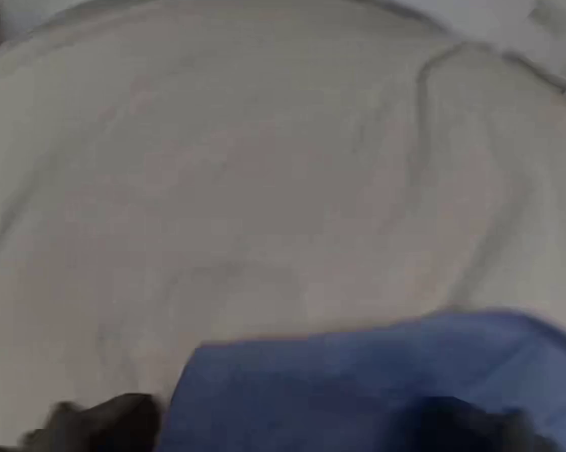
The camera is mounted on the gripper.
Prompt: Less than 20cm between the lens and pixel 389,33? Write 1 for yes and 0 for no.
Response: 0

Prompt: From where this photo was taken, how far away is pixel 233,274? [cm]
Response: 11cm.

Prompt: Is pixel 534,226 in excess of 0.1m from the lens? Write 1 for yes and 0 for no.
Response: 1

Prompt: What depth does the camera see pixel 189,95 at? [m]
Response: Approximately 0.19m.

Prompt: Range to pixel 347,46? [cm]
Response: 31cm, roughly.

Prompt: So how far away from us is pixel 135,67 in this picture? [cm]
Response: Roughly 23cm.

